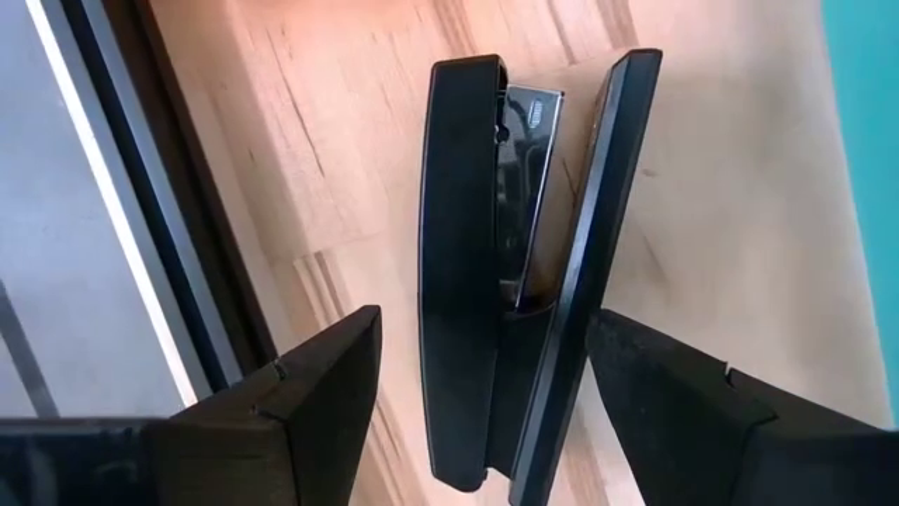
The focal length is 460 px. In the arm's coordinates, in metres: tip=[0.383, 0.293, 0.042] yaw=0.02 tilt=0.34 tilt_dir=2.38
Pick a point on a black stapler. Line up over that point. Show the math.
Black stapler: pixel (490, 267)
Going straight down, the gripper lands at: (495, 335)
Error right in the image ≈ -0.002 m
Error up in the image ≈ 0.016 m
Image right, in the arm's axes = (cos(yaw), sin(yaw)) = (cos(0.02), sin(0.02)) = (1.000, 0.020)
Image up, in the arm's axes = (-sin(yaw), cos(yaw)) = (-0.020, 1.000)
Move = error right * image right + error up * image up = -0.002 * (1.000, 0.020) + 0.016 * (-0.020, 1.000) = (-0.002, 0.016) m
New position = tip + move = (0.383, 0.293) + (-0.002, 0.016) = (0.381, 0.309) m
Length of the move = sqrt((-0.002)^2 + 0.016^2) = 0.016 m
Already lined up (within 0.02 m)? 0.016 < 0.02, so yes
